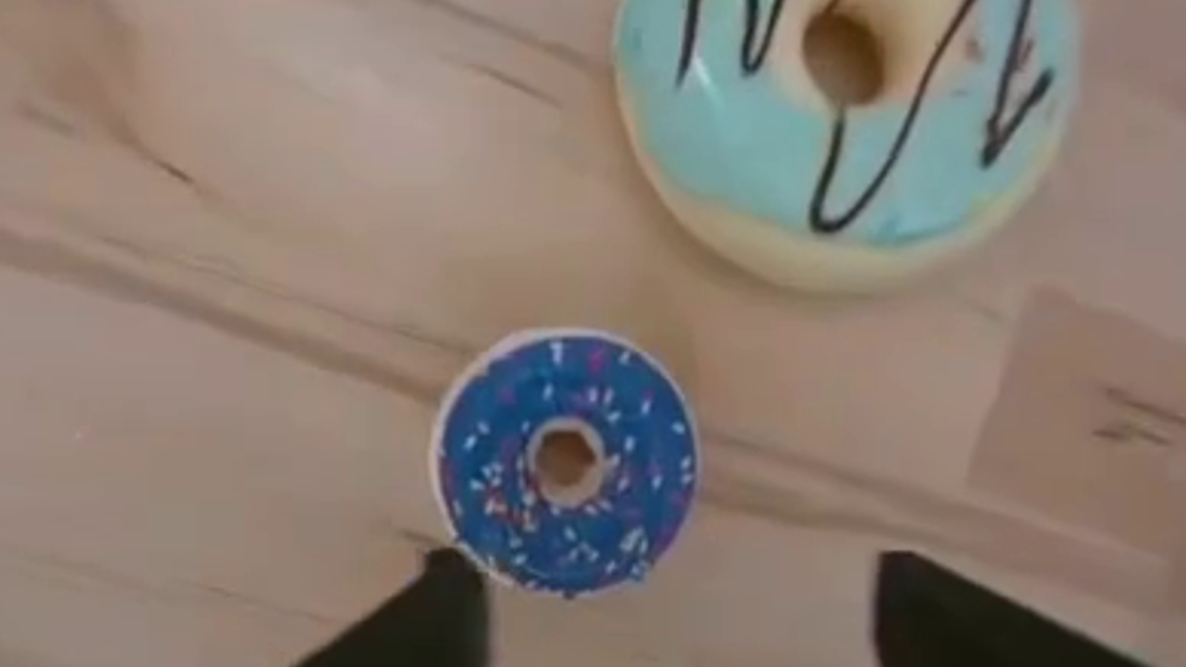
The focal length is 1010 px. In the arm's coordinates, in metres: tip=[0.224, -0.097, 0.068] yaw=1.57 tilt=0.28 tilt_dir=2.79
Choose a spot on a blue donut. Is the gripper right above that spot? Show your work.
Blue donut: pixel (570, 380)
Spot straight below the gripper: (613, 494)
Offset right in the image ≈ -0.007 m
Offset up in the image ≈ 0.020 m
Image right, in the arm's axes = (cos(yaw), sin(yaw)) = (cos(1.57), sin(1.57)) = (0.001, 1.000)
Image up, in the arm's axes = (-sin(yaw), cos(yaw)) = (-1.000, 0.001)
Move = offset right × image right + offset up × image up = -0.007 × (0.001, 1.000) + 0.020 × (-1.000, 0.001) = (-0.020, -0.007) m
Target = tip + move = (0.224, -0.097) + (-0.020, -0.007) = (0.204, -0.104) m
Distance to move = √((-0.020)² + (-0.007)²) = 0.021 m
Lined up (within 0.02 m)? 0.021 ≥ 0.02, so no
